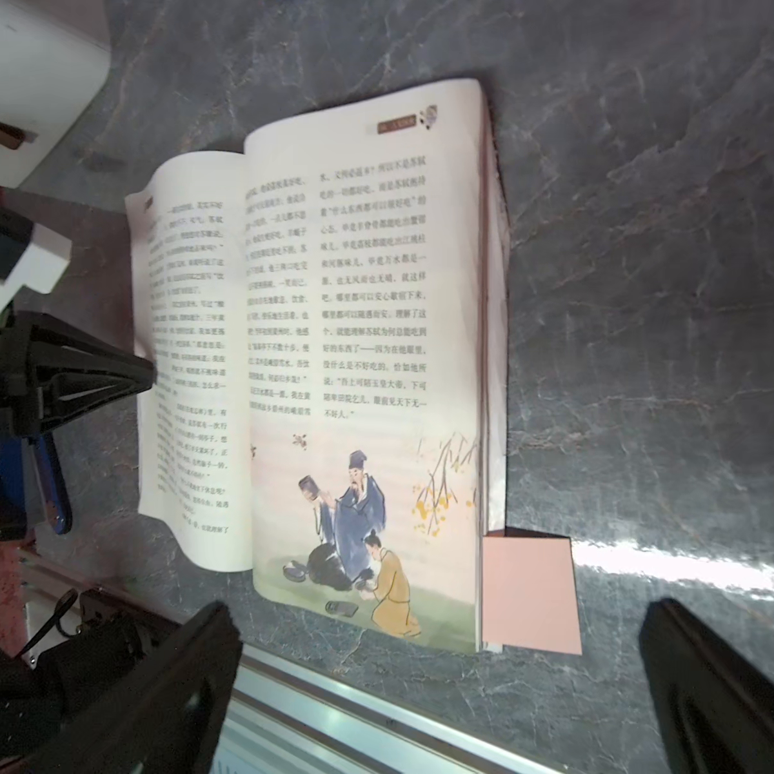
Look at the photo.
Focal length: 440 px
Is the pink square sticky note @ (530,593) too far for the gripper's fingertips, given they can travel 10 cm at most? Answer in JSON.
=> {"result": true}
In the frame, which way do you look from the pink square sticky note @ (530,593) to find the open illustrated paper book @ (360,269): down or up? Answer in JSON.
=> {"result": "up"}
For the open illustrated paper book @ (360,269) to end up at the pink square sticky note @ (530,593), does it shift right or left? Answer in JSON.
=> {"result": "right"}
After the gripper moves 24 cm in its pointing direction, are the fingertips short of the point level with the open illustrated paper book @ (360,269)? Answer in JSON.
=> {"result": false}
